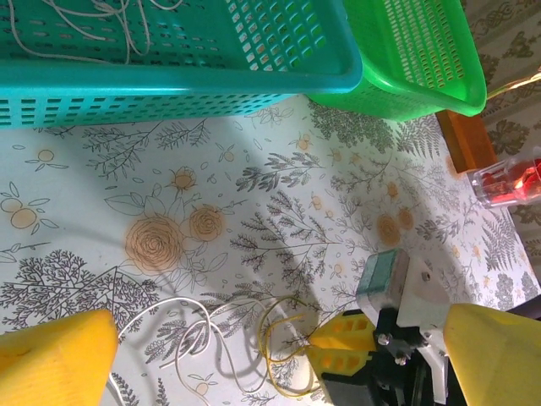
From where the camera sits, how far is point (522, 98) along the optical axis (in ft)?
1.92

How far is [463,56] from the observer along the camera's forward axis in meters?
0.42

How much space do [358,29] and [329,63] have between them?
259 mm

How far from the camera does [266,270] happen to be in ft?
0.90

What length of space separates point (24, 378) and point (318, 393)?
254mm

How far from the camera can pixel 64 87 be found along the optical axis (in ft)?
0.41

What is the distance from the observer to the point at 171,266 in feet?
0.76

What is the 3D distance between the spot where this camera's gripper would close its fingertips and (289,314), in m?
0.19

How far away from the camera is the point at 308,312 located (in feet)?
0.94

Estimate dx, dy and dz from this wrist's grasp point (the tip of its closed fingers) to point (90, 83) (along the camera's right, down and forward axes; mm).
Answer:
(-75, -83, 37)

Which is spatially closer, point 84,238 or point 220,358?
point 84,238

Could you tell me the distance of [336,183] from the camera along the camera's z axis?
0.35 m

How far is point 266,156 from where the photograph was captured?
30.9cm

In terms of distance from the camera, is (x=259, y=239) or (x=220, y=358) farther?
(x=259, y=239)

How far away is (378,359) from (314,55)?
0.23m

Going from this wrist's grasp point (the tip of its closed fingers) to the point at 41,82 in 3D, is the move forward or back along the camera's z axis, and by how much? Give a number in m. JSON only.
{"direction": "forward", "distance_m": 0.027}

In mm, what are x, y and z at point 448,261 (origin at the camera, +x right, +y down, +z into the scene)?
(229, 76, 428)

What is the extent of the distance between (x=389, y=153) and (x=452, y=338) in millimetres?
360

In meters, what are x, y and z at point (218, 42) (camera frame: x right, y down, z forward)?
(-0.052, -0.151, 0.308)

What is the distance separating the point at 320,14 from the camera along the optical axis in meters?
0.25

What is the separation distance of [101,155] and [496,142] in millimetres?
685

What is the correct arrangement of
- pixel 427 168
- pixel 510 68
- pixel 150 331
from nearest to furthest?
pixel 150 331 < pixel 427 168 < pixel 510 68

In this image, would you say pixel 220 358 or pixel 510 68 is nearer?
pixel 220 358

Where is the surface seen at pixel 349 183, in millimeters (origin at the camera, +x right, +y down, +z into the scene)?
(84, -23, 363)

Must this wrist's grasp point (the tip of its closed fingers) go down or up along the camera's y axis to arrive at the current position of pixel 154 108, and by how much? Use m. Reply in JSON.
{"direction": "up", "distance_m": 0.097}

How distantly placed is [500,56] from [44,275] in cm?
75.5

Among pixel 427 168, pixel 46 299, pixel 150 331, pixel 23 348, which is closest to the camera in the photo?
pixel 23 348
